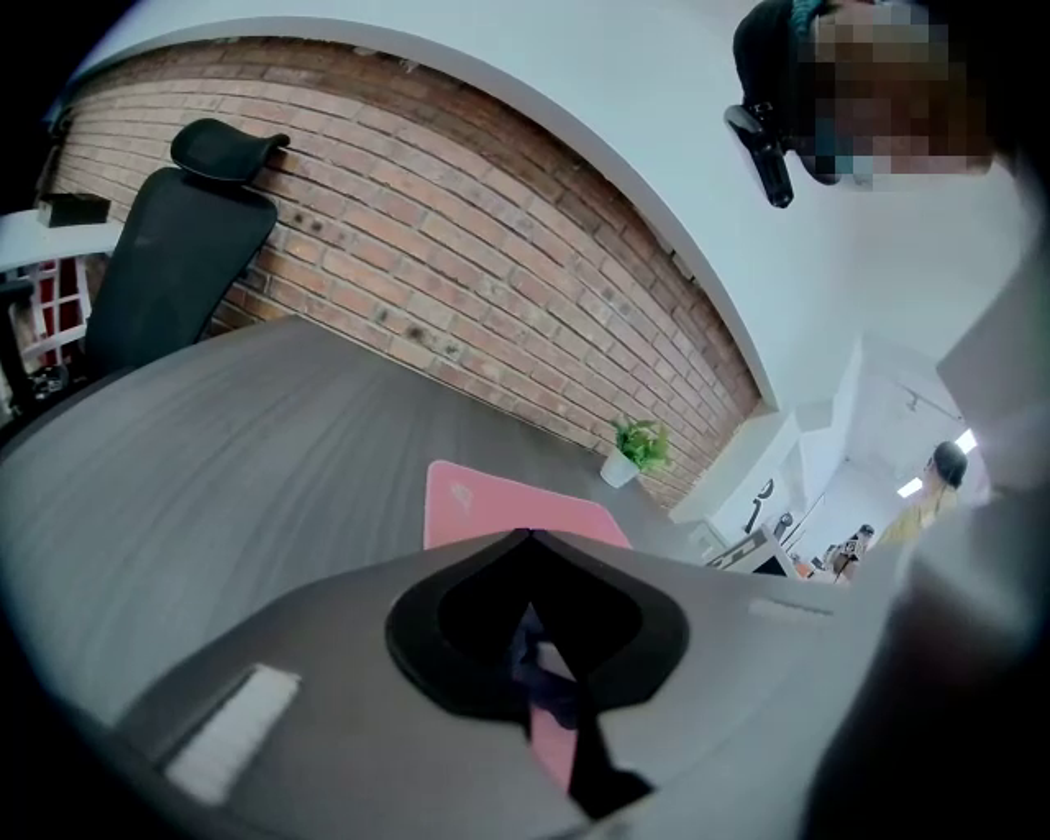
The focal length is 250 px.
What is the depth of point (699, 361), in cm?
82.5
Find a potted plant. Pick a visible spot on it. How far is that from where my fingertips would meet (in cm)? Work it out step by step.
Where the fingertips would meet: at (544, 526), depth: about 11.0 cm
Potted plant: at (640, 450), depth: about 66.8 cm
Forward = object depth - fingertip depth = 66.8 - 11.0 = 55.8 cm
Right of the fingertips: about 31.6 cm
Down from the fingertips: about 5.4 cm
Distance = sqrt(forward^2 + right^2 + down^2) = sqrt(55.8^2 + 31.6^2 + 5.4^2) = 64.4 cm
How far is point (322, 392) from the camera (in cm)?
31.5
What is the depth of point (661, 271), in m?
0.636
